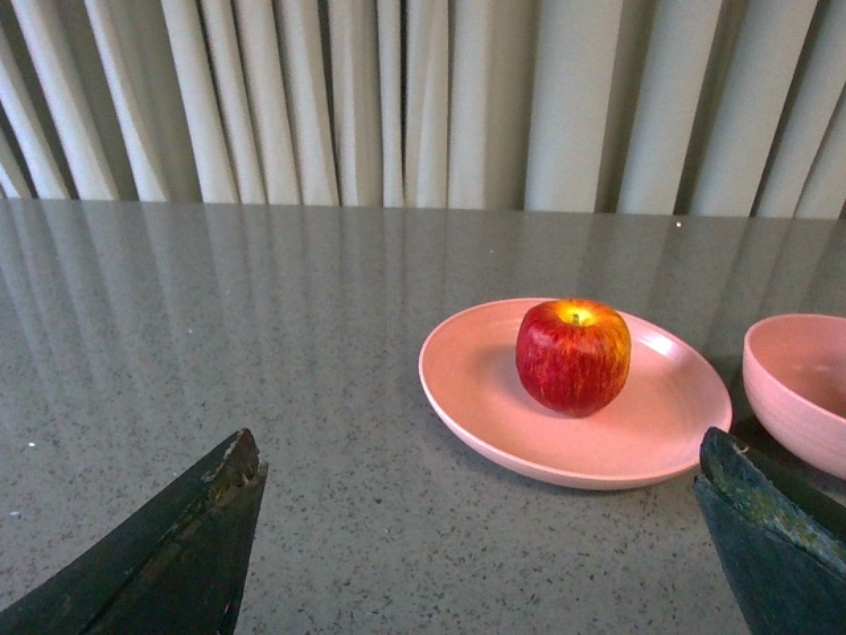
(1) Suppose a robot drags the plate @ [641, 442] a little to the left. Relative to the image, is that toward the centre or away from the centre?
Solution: toward the centre
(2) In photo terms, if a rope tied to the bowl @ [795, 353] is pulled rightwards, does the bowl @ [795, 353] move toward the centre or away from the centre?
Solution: away from the centre
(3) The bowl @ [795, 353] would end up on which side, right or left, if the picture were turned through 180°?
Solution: left
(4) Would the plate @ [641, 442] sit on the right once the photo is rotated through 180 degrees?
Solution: no
